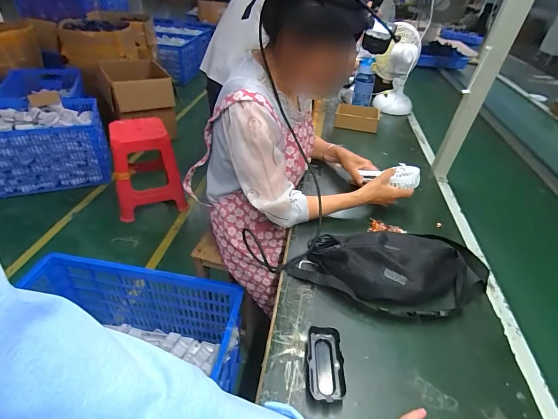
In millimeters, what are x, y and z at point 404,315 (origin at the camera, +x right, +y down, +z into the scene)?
(219, 185, 550)

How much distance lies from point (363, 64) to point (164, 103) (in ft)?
4.358

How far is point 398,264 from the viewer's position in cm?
58.4

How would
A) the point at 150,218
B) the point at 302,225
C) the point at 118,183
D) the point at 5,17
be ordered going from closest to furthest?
the point at 302,225, the point at 118,183, the point at 150,218, the point at 5,17

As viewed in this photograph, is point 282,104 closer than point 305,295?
No

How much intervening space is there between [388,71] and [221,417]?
53.68 inches

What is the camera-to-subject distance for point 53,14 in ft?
6.943

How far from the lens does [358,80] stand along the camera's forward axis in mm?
1213

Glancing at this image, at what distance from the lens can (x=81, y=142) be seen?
65.29 inches

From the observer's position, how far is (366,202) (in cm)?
73.1

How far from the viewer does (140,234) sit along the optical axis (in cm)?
162.3

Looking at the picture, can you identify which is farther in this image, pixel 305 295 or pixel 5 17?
pixel 5 17

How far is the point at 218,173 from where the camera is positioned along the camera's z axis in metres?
0.788

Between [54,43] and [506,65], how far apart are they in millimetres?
2942

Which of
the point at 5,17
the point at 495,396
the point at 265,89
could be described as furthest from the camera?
the point at 5,17

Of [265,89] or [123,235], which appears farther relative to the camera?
[123,235]

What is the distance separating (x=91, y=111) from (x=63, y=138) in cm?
26.0

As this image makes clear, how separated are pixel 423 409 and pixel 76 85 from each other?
8.156 ft

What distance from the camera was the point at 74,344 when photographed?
225 mm

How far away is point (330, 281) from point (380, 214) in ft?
0.920

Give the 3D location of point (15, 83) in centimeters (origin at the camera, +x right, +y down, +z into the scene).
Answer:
(-161.3, -77.1, 193.0)

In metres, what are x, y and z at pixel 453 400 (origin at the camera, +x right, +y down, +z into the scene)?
(0.254, 0.277, 0.458)

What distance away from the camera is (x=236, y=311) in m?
0.936
